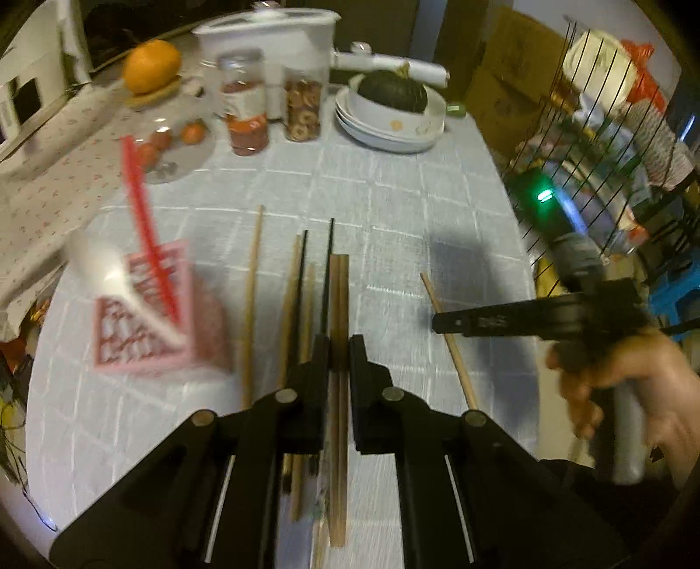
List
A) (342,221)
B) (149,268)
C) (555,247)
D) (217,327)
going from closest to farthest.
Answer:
(555,247) < (149,268) < (217,327) < (342,221)

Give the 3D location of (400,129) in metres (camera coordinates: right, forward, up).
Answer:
(0.083, 0.311, 0.194)

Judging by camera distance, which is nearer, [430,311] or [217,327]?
[217,327]

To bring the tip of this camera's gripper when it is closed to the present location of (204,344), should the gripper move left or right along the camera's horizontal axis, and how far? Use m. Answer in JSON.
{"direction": "left", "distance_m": 0.086}

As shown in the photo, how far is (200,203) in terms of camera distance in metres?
0.29

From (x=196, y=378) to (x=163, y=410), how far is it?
5.1cm

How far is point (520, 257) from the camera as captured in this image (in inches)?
11.67

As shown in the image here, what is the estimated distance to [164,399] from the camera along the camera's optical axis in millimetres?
186

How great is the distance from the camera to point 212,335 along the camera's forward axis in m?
0.18

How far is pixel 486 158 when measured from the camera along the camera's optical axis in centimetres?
39.0

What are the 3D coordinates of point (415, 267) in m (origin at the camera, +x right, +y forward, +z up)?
(0.081, 0.274, 0.009)

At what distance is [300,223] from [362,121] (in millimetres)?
173

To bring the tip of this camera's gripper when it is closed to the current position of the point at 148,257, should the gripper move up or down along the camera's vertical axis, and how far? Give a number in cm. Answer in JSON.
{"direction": "up", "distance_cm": 4.7}

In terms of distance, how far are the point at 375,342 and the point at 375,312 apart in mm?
28

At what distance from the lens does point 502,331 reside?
0.430 feet

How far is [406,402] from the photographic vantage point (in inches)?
2.89

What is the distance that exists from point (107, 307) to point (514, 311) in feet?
0.83

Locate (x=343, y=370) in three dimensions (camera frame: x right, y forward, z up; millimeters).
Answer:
(2, 114, -41)

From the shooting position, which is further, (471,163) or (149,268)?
(471,163)

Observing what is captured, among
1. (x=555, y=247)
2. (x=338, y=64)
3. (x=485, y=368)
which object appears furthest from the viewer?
(x=338, y=64)

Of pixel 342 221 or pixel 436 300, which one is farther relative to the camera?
pixel 342 221

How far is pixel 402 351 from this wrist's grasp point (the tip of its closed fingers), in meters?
0.12

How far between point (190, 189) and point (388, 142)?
271 mm

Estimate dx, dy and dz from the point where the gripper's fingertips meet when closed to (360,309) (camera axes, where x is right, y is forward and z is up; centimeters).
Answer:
(2.1, 11.6, 0.4)

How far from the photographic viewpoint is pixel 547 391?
21.4 centimetres

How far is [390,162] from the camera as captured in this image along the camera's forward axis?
13.83 inches

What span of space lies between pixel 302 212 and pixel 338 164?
0.10m
